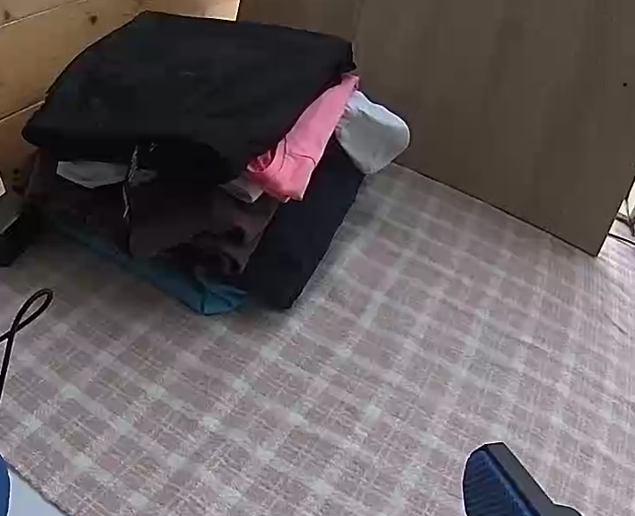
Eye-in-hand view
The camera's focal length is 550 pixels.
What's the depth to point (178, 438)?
0.349 m
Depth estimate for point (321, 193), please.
0.501 m
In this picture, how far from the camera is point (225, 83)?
0.447 m
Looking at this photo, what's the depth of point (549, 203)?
0.644 m
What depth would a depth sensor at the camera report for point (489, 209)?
0.652 m
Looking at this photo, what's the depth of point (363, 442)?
0.373 m
